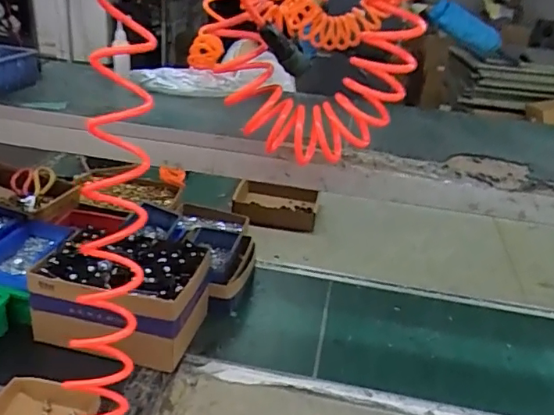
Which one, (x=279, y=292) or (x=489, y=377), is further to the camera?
(x=279, y=292)

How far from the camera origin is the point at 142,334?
31.41 inches

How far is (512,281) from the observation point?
1111 millimetres

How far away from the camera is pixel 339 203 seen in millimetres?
1283

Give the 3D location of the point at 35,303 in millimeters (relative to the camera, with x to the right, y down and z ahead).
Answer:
(-390, 155, 834)

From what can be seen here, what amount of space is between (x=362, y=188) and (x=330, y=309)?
401 mm

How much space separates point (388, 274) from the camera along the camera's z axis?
112.0cm

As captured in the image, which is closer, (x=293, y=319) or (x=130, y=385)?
(x=130, y=385)

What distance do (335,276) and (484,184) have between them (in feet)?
1.712

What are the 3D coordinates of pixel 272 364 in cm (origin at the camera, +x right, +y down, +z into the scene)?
(-0.8, 26.5, 87.0)

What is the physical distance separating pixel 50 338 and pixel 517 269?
3.106 ft

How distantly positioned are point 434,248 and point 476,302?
17.4cm

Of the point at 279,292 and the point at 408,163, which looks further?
the point at 279,292

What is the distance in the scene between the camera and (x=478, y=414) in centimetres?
80.2

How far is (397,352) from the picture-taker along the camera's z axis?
912mm

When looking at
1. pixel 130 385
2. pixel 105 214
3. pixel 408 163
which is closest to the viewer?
pixel 408 163

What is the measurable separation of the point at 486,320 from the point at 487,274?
0.162 m

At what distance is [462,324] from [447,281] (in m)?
0.169

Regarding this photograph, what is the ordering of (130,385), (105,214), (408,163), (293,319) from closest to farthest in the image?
(408,163) < (130,385) < (293,319) < (105,214)

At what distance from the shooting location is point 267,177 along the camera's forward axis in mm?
702

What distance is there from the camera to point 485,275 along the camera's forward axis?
3.687 feet

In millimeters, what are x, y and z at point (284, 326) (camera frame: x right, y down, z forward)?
(14, 219, 951)

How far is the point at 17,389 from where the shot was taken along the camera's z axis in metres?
0.738
